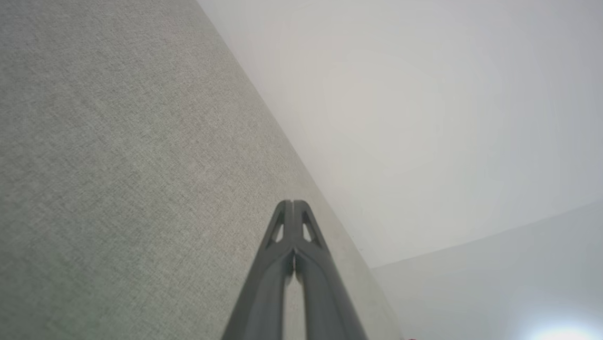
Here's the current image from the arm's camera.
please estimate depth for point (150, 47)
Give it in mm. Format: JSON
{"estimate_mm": 233}
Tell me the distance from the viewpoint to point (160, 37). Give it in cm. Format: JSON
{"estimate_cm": 25.1}
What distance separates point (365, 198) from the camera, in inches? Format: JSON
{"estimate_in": 28.5}
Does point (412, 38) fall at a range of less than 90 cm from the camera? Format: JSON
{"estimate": true}
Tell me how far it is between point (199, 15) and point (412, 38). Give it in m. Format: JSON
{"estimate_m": 0.363}
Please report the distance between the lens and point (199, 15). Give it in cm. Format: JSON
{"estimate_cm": 35.4}
